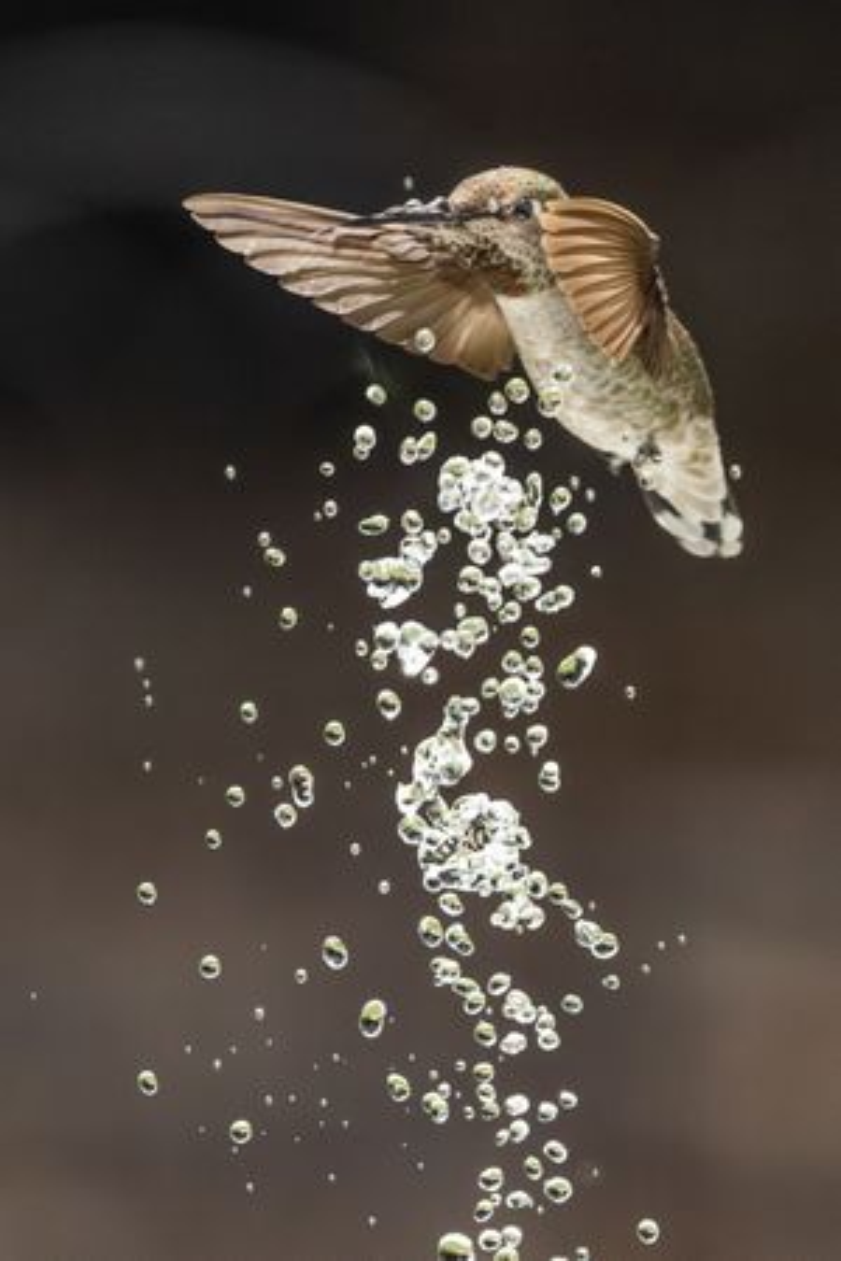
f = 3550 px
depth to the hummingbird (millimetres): 474
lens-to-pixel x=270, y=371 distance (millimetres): 578
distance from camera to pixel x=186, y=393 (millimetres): 594
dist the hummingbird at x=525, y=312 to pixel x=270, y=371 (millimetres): 111
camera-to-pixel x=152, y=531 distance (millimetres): 610
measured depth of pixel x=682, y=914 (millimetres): 618
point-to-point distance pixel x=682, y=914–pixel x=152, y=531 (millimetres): 114
